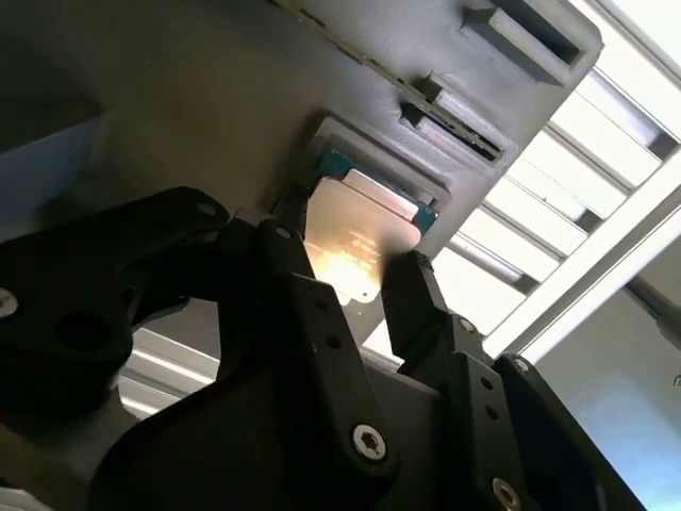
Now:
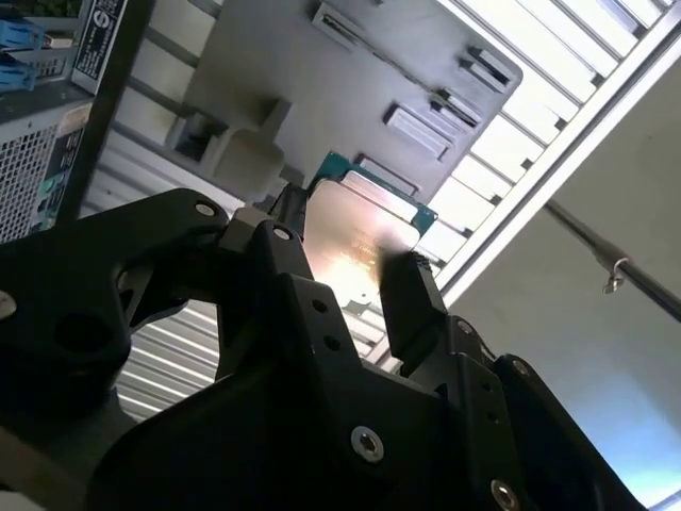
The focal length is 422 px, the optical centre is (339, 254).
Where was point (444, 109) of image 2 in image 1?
[428, 121]
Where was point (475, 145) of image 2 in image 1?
[492, 188]
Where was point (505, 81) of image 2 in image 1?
[570, 55]
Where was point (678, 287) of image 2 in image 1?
out of view
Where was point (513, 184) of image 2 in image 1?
[561, 256]
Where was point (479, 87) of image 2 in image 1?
[506, 74]
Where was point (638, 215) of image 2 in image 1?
hidden
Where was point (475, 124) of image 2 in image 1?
[494, 152]
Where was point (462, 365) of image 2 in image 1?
on the gripper
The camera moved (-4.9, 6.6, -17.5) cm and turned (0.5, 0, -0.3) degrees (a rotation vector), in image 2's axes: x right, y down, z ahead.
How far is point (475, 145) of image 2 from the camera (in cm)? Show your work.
Same point in image 1: (492, 188)
Lens distortion: small
Corrected for the turn = (492, 188) rotated by (-0.5, 0, 0.3) degrees = (492, 193)
Shift in y = 193 - 145 = 48 px
Pixels from centre = 193 - 254 = -61 px
Depth = (focal length · move down - pixels from centre · move ahead) / shift = (422 · 6.6 - (-61) · (-17.5)) / 48 = (2785.2 - 1067.5) / 48 = 1717.7 / 48 = 35.8 cm
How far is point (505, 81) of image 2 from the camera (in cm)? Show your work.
Same point in image 1: (570, 55)
Lens distortion: small
Corrected for the turn = (570, 55) rotated by (-0.5, 0, 0.3) degrees = (570, 61)
Shift in x = 570 - 505 = 65 px
Pixels from centre = 570 - 339 = 231 px
Depth = (focal length · move right - pixels from centre · move ahead) / shift = (422 · (-4.9) - 231 · (-17.5)) / 65 = (-2067.8 - (-4042.5)) / 65 = 1974.7 / 65 = 30.4 cm
